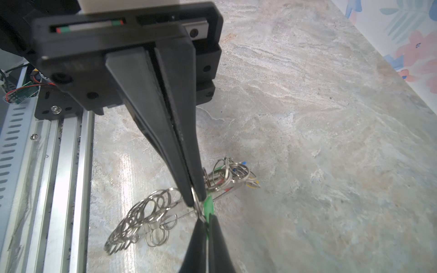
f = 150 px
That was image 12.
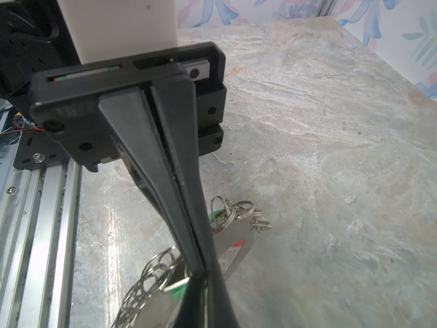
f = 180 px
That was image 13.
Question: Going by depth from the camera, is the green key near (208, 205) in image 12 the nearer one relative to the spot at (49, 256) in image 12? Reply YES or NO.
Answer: YES

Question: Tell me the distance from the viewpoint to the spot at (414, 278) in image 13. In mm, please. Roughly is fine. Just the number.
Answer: 243

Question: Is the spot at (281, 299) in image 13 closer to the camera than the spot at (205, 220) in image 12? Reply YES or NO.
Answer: NO

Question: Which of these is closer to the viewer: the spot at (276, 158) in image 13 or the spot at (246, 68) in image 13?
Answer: spot at (276, 158) in image 13

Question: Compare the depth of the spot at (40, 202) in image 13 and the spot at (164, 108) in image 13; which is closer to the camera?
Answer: spot at (164, 108) in image 13

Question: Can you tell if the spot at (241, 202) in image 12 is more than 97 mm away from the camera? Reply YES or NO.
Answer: YES

